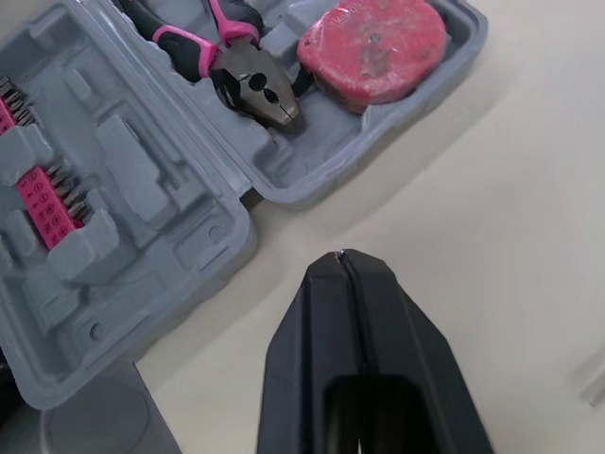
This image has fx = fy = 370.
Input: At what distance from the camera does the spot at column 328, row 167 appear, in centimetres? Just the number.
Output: 15.1
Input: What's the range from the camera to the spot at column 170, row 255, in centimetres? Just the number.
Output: 16.6
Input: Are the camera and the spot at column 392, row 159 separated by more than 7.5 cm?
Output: Yes
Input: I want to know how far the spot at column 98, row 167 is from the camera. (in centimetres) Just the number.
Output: 18.8
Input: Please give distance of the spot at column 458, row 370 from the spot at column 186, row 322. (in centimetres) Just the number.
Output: 13.0
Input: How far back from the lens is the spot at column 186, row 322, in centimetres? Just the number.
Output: 16.4
